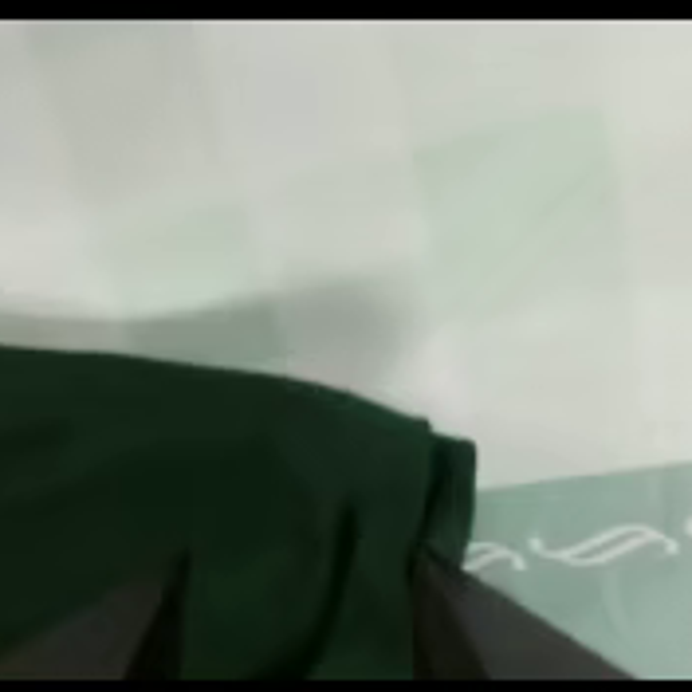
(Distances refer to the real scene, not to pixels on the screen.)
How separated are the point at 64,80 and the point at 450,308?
0.350ft

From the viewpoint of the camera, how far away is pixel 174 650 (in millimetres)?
174

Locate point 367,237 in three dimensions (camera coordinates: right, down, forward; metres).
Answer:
(0.005, -0.025, 0.214)

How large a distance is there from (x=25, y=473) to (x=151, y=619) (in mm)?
109

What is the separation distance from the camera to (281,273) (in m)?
0.221

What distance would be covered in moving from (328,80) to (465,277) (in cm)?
5.4

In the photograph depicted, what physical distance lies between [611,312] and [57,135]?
0.138 metres

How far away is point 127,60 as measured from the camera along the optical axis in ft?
0.694

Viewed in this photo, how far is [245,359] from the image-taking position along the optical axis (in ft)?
0.754

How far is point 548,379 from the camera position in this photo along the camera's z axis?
21.7 centimetres

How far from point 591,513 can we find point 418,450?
4.5 centimetres

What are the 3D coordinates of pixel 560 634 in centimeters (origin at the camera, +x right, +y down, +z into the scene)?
(3.5, 4.8, 14.8)

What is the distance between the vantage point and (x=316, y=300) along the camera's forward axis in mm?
222

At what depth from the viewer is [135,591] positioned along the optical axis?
0.161m

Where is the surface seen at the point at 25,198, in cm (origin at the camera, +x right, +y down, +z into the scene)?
(-8.1, -3.8, 22.8)

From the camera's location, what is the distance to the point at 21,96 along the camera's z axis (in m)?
0.219

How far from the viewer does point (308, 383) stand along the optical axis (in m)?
0.228
